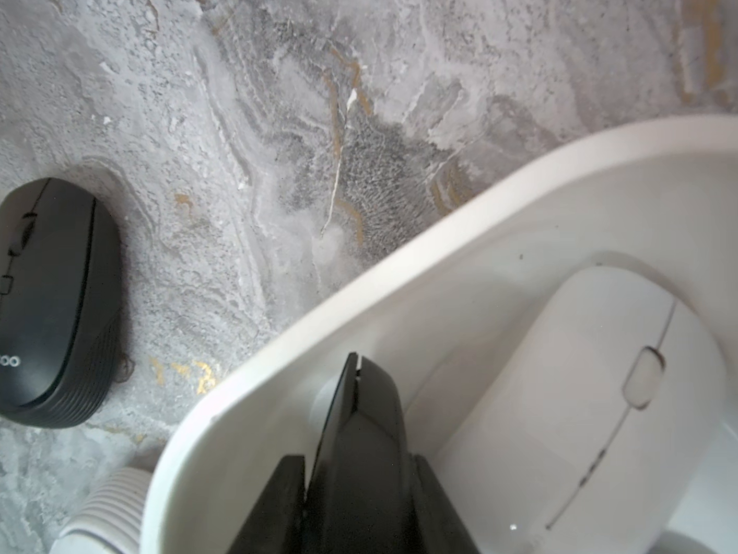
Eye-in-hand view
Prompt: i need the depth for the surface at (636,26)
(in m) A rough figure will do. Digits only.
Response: 0.12

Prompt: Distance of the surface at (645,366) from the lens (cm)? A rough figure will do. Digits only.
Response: 10

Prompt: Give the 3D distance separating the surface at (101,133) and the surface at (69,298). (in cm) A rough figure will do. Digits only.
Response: 7

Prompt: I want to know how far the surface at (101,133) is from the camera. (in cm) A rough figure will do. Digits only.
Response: 15

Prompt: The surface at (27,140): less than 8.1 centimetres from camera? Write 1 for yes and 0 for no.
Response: 0

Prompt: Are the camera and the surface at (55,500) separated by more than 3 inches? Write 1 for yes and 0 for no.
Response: 1

